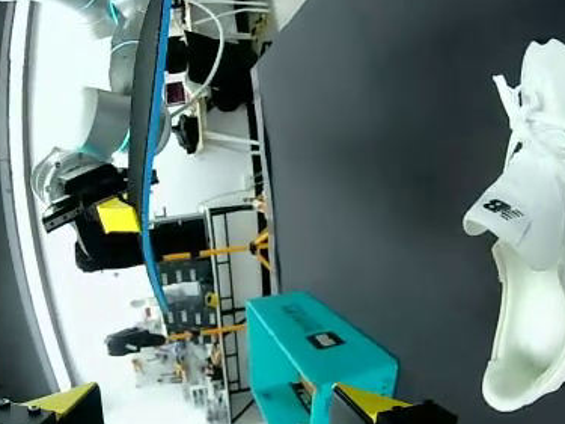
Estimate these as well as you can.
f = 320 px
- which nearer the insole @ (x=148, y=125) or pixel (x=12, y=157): the insole @ (x=148, y=125)
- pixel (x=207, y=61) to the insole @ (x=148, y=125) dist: 227 cm
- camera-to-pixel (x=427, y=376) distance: 38 cm
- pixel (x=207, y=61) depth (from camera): 212 cm
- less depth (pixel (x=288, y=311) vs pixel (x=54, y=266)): pixel (x=288, y=311)
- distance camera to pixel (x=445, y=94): 34 cm
